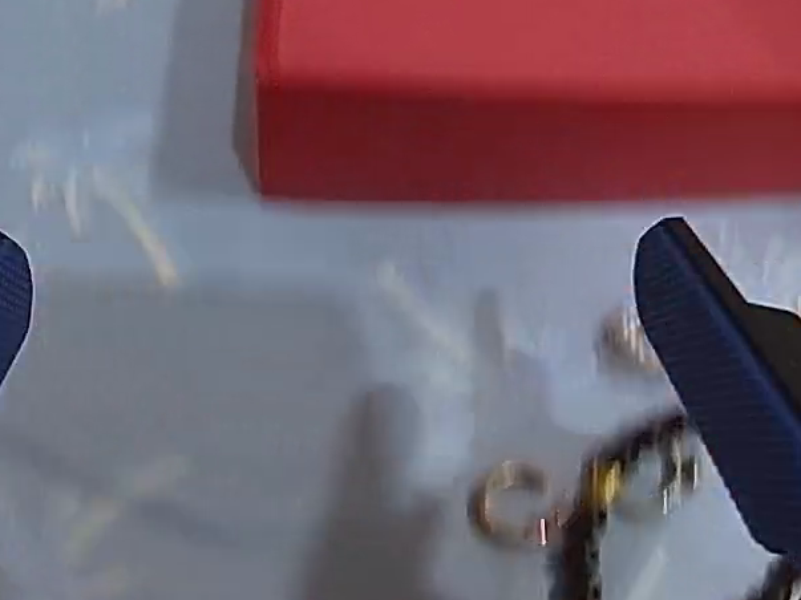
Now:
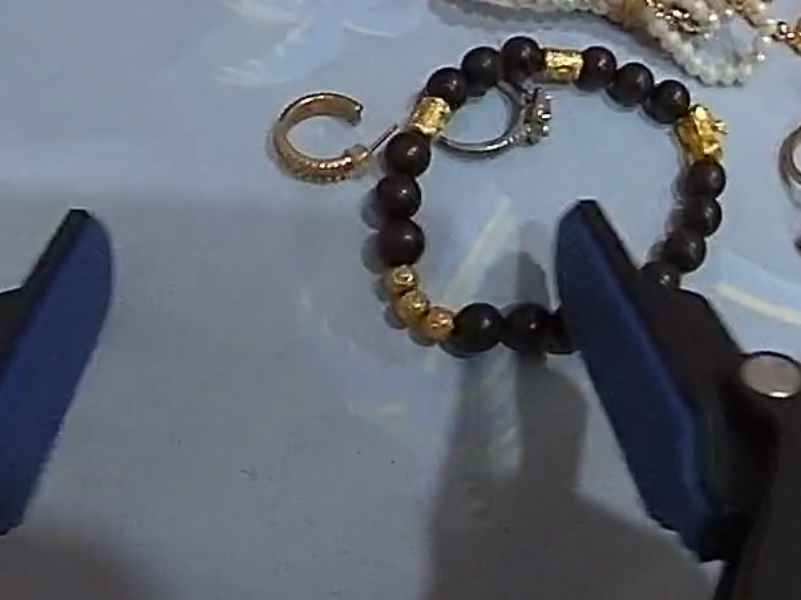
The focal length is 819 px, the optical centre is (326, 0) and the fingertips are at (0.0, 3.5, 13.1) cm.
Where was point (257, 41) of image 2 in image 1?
[450, 411]
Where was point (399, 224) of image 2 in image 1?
[582, 579]
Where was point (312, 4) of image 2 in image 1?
[496, 372]
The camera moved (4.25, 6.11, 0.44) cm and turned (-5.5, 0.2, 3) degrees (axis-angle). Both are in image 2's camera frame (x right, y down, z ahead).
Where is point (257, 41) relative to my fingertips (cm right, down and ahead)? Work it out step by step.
Same point in image 1: (450, 411)
Lens distortion: too large to triangulate
Estimated depth: about 15.7 cm
Right of the camera = (x - centre x) * depth / focal length = (257 - 326) * 15.7 / 819 = -1.3 cm
Down from the camera = (y - centre y) * depth / focal length = (41 - 0) * 15.7 / 819 = 0.8 cm
From the fingertips = (right, down, depth) - fingertips = (-1.3, 0.8, 15.7) - (0.0, 3.5, 13.1) = (-1.3, -2.7, 2.6) cm
Would closing now pinch that exact spot? no
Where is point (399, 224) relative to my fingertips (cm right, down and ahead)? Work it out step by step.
Same point in image 1: (582, 579)
Lens distortion: too large to triangulate
Estimated depth: about 12.9 cm
Right of the camera = (x - centre x) * depth / focal length = (399 - 326) * 12.9 / 819 = 1.1 cm
Down from the camera = (y - centre y) * depth / focal length = (224 - 0) * 12.9 / 819 = 3.5 cm
From the fingertips = (right, down, depth) - fingertips = (1.1, 3.5, 12.9) - (0.0, 3.5, 13.1) = (1.1, 0.0, -0.2) cm
Would closing now pinch that exact spot? yes
